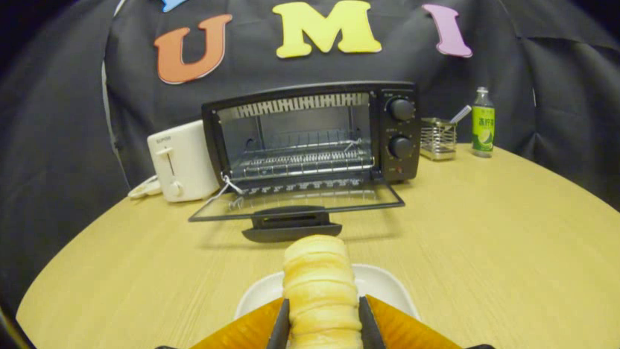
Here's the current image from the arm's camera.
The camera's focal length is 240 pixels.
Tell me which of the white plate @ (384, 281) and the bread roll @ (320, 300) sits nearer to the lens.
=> The bread roll, I think.
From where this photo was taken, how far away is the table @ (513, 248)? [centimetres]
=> Estimated at 19.6 centimetres.
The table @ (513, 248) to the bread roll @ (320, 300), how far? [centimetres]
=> ~24.4 centimetres
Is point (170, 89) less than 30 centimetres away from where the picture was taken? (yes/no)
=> no
